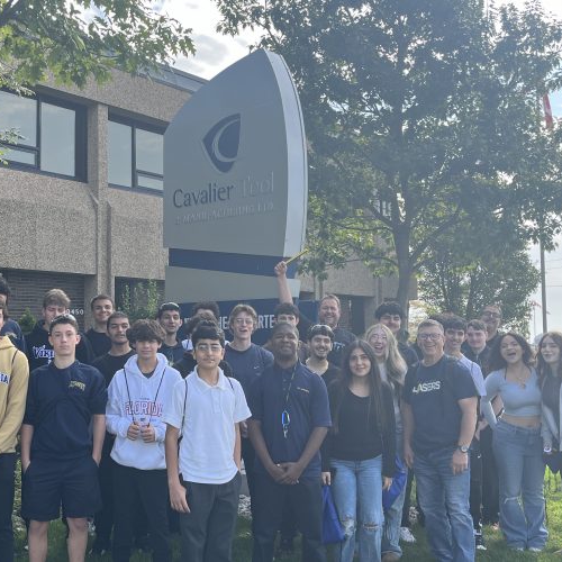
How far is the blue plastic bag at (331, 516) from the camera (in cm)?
542.6
